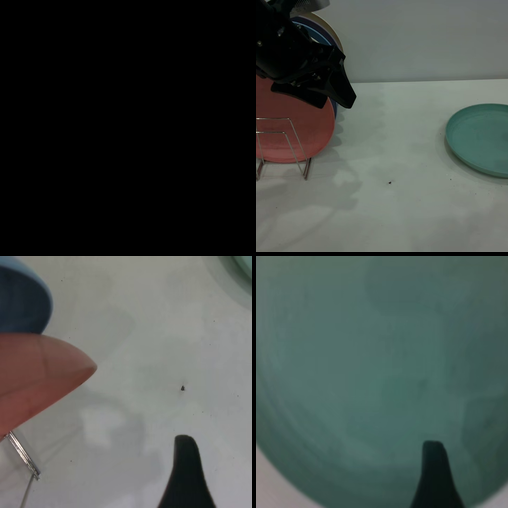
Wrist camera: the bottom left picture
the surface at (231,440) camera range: 12.4 inches
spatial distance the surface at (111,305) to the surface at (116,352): 1.7 inches
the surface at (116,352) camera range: 11.4 inches
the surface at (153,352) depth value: 11.8 inches
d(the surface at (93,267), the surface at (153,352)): 3.7 inches
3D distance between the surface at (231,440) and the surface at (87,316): 7.2 inches
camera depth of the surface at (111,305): 11.5 inches
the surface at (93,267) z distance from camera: 11.5 inches
